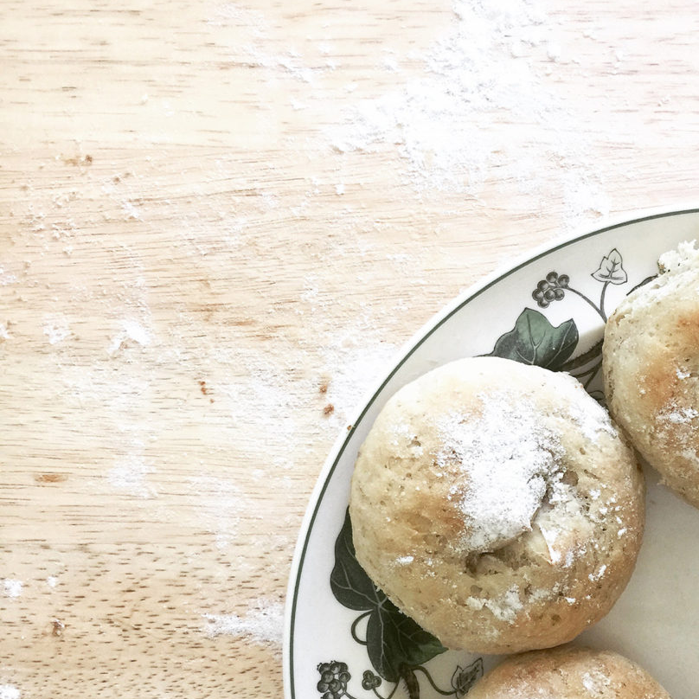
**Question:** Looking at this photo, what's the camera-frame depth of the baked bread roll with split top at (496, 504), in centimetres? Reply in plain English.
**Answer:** In this image, the depth of the baked bread roll with split top at (496, 504) is roughly 33.6 centimetres.

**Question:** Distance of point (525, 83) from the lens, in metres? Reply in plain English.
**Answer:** The camera sees point (525, 83) at a depth of 0.401 metres.

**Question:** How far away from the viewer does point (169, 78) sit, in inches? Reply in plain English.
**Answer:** The distance from the camera to point (169, 78) is 15.7 inches.

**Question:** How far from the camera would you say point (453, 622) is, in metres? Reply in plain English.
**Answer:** From the lens, point (453, 622) is about 0.347 metres away.

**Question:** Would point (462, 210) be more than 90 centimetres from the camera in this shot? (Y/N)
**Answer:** N

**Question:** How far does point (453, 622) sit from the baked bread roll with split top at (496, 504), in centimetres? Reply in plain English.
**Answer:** The Euclidean distance from the baked bread roll with split top at (496, 504) to point (453, 622) measures 3.7 centimetres.

